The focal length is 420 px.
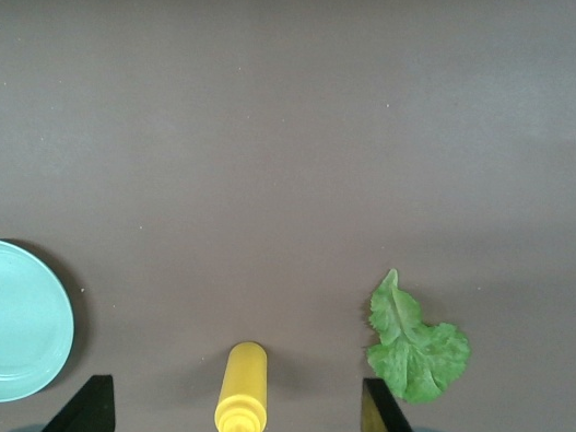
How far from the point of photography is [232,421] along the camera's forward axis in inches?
14.26

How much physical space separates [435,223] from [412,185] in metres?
0.053

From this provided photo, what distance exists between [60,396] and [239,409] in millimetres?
287

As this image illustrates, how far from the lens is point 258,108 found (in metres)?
0.482

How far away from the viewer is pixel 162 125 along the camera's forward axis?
18.88 inches

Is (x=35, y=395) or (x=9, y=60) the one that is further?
(x=35, y=395)

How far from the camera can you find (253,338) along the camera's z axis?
0.509 meters

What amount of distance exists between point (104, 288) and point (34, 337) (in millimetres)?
106

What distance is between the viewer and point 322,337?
51.3cm

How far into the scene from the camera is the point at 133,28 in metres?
0.468

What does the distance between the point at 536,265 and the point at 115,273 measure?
0.504 meters

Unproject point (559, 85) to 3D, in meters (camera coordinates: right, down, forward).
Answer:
(0.305, -0.146, 0.493)

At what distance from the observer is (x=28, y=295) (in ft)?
1.597

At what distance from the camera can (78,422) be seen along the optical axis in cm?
11.7

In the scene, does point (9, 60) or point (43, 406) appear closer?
point (9, 60)

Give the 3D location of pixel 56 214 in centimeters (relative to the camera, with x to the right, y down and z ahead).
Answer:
(-27.3, -0.1, 48.5)

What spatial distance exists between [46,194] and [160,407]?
29.5 centimetres

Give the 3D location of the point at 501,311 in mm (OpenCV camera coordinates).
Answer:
(258, 116, 517)

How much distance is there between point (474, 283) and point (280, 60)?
347 millimetres

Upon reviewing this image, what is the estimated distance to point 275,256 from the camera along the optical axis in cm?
50.0
